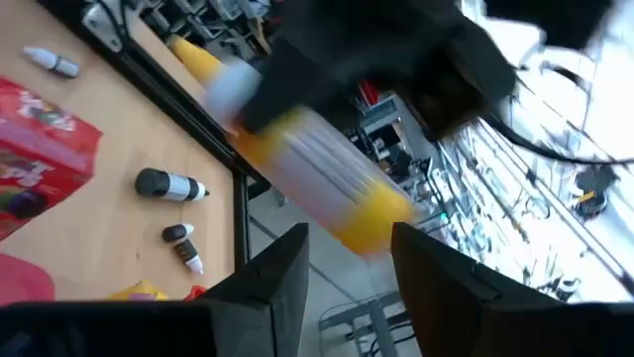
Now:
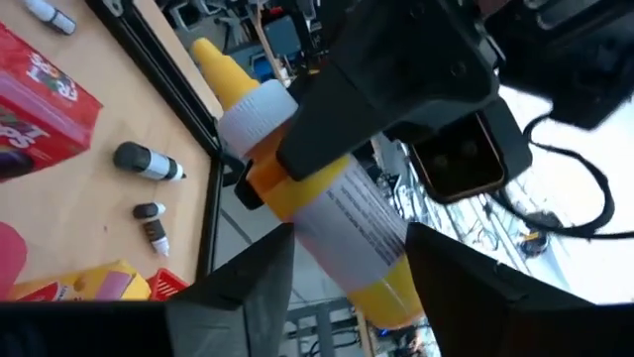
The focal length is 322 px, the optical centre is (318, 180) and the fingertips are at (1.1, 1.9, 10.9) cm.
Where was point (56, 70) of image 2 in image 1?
[50, 105]
